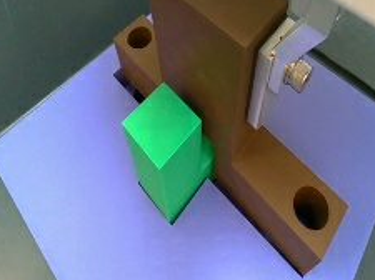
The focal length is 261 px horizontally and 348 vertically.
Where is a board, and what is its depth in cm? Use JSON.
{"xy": [92, 234], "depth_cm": 16.2}
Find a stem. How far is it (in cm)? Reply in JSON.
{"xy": [209, 57], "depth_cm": 12.0}
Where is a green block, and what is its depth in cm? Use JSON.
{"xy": [165, 149], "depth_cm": 12.9}
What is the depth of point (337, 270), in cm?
15.5
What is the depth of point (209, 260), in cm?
15.7
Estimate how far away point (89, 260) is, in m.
0.155
